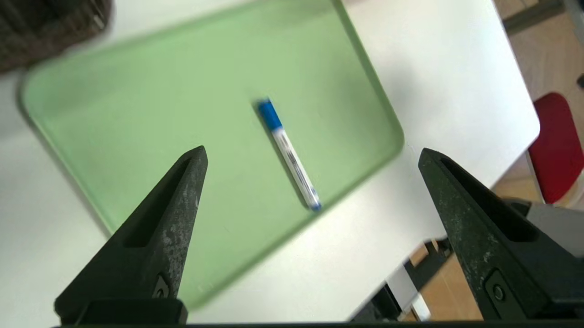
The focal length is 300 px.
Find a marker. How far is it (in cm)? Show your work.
Position in the image: (289, 154)
Edge pixels: (261, 100), (316, 210)
Size in the image = sqrt((316 - 261)**2 + (210 - 100)**2) = 123 px
Real size ~ 14.6 cm
Depth = focal length * real size / size in the image = 300 * 14.6 / 123 = 35.6 cm
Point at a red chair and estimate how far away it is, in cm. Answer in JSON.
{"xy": [559, 146], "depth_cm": 126.1}
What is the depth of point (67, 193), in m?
0.264
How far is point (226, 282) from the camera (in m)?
0.315
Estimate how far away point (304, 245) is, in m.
0.361
